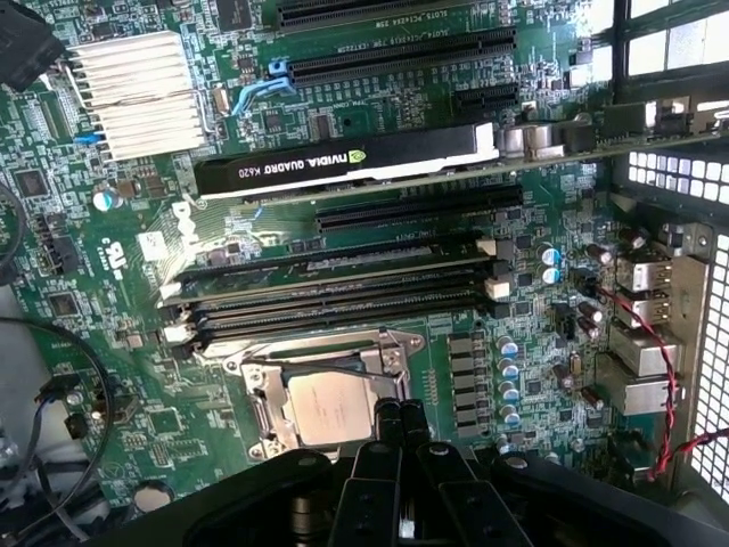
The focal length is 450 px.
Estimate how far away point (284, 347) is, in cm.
22.8
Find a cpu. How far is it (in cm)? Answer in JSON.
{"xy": [325, 407], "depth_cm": 23.1}
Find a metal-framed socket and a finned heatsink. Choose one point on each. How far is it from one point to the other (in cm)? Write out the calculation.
Metal-framed socket: pixel (260, 393), depth ≈ 23.5 cm
Finned heatsink: pixel (137, 90), depth ≈ 17.8 cm
Offset across the image ≈ 14.1 cm
Depth offset = 23.5 - 17.8 = 5.7 cm
Straight-line distance = √(offset across the image² + depth offset²) = √(14.1² + 5.7²) = 15.2 cm
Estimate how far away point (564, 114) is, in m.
0.190
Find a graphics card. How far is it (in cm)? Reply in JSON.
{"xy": [342, 165], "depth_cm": 12.8}
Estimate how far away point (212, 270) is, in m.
0.213
